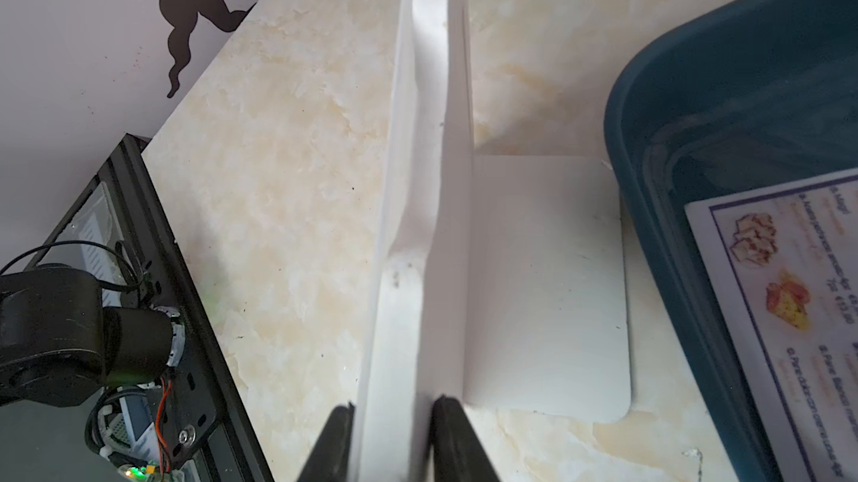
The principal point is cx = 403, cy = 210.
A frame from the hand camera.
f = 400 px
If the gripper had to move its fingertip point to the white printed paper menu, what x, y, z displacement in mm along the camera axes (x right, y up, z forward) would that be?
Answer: (219, 22, 101)
